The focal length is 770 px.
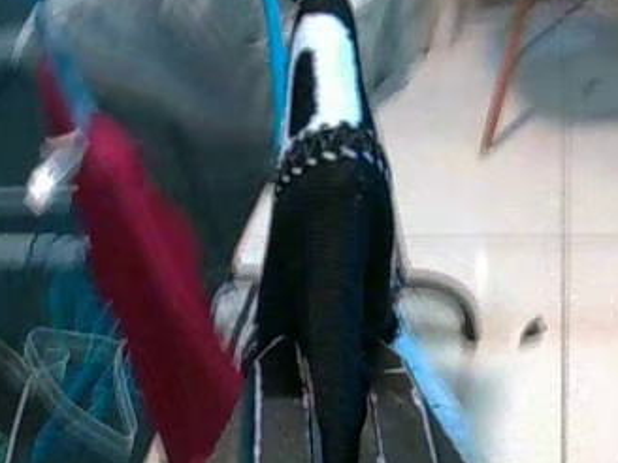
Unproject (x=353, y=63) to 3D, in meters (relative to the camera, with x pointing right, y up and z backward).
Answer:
(0.007, 0.026, -0.119)

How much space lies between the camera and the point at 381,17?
695mm

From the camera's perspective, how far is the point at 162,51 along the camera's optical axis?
0.677 metres

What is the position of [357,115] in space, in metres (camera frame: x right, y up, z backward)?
(0.006, 0.016, -0.106)

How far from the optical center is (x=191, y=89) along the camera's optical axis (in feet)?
2.294

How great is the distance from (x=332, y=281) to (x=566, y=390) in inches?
43.90

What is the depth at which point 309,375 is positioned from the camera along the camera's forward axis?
0.085 m

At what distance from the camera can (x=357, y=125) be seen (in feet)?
0.341

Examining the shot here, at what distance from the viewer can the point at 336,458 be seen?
0.079 meters

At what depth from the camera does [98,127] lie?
493 millimetres

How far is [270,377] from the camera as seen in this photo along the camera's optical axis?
0.083 metres

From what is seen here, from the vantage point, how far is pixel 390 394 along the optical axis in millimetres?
83

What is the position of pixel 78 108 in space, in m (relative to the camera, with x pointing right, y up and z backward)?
(-0.150, 0.080, -0.492)
